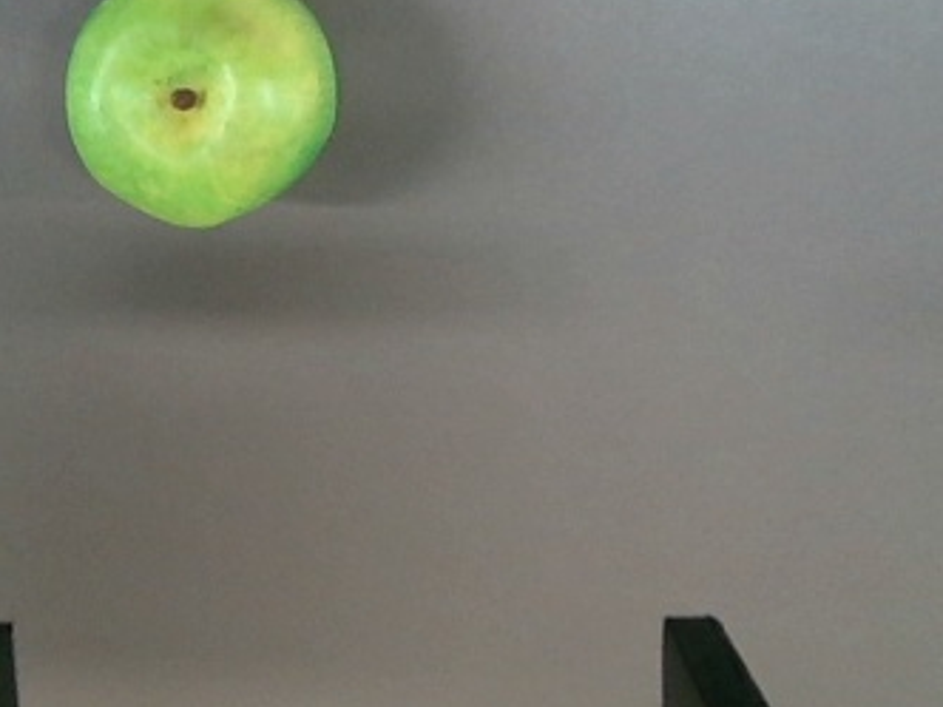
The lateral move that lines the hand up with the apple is 5 cm to the left.
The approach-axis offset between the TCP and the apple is 16 cm.
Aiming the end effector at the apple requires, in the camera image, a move up.
